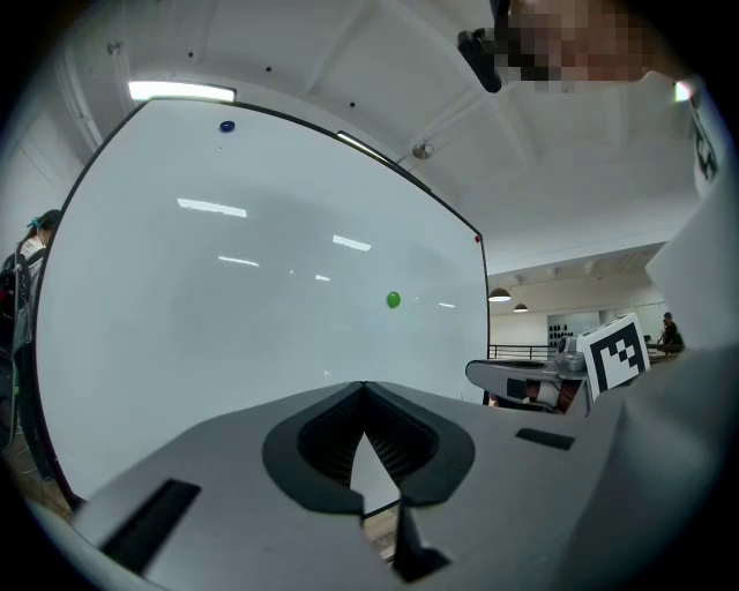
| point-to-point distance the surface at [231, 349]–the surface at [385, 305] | 257 mm |
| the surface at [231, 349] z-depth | 187 mm |
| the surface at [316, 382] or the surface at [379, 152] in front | the surface at [316, 382] |
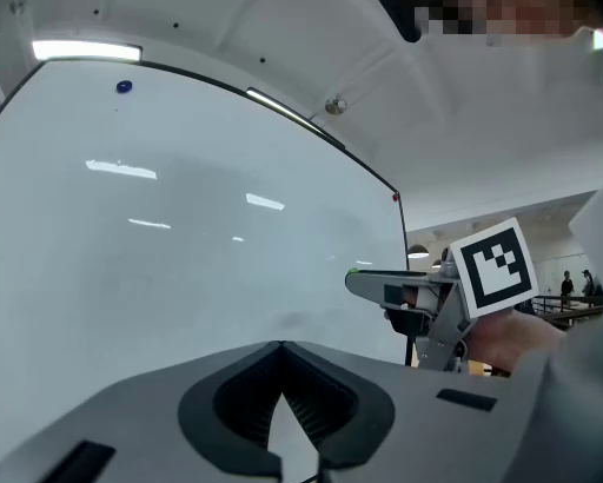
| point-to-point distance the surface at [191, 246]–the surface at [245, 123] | 263 mm |
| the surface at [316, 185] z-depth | 385 mm |
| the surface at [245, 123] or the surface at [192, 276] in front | the surface at [192, 276] |
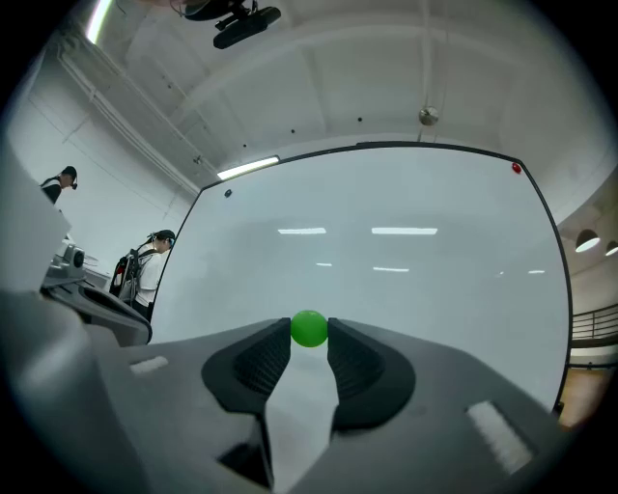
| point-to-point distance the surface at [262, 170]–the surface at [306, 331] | 470 mm |
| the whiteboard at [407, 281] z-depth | 171 mm |
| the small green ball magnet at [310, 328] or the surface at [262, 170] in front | the small green ball magnet at [310, 328] |
